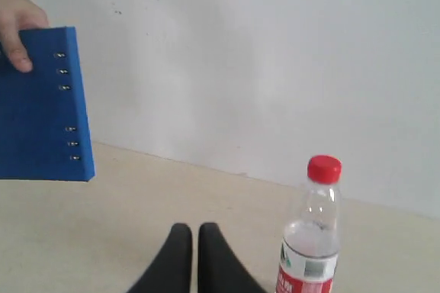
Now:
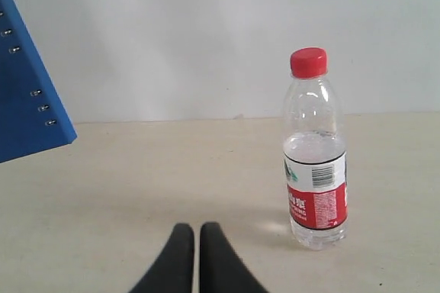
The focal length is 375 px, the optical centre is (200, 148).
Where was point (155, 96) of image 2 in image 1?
[169, 136]
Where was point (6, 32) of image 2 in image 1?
[62, 71]
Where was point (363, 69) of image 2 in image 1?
[367, 163]
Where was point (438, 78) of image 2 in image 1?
[433, 188]
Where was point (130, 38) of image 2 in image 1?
[159, 79]
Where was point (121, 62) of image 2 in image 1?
[145, 98]
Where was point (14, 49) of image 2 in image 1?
[63, 87]
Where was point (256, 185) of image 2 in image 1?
[247, 250]
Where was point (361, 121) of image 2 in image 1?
[356, 209]
